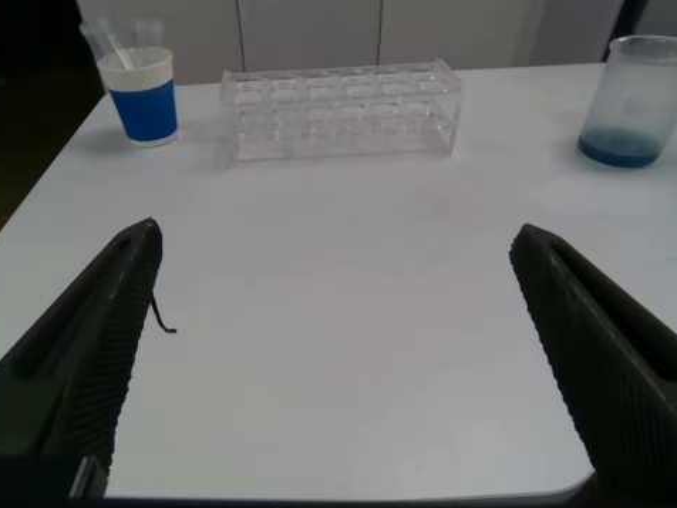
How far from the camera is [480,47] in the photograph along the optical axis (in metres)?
1.187

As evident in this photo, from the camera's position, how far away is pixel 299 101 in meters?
0.453

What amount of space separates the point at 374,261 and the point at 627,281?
185 millimetres

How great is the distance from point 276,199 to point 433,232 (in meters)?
0.144

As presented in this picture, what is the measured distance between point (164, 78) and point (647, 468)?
50.3 centimetres

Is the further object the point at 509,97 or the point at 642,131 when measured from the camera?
the point at 509,97

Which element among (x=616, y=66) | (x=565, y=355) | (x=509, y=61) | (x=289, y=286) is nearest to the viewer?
(x=565, y=355)

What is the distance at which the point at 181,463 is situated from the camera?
0.241 metres

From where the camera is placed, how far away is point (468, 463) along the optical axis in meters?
0.250

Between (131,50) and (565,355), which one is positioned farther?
(131,50)

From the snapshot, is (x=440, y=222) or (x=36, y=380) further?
(x=440, y=222)

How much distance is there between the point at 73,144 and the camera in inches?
19.89

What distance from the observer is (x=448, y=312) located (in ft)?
1.077

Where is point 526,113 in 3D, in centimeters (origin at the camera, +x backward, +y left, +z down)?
(-57.4, -22.4, -16.9)

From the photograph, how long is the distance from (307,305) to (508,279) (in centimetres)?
15.1

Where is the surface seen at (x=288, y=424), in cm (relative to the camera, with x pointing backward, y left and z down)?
(-26.1, 2.9, 9.8)

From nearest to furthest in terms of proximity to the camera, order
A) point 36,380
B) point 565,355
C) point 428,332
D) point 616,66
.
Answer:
1. point 36,380
2. point 565,355
3. point 428,332
4. point 616,66

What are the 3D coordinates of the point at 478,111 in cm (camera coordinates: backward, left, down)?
(-57.7, -16.9, -17.3)

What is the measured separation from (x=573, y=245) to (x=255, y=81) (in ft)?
1.131

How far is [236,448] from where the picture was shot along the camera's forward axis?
0.816ft

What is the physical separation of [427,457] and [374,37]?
1.313 metres

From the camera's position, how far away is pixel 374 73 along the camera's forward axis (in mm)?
504

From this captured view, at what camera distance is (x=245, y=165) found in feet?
1.554
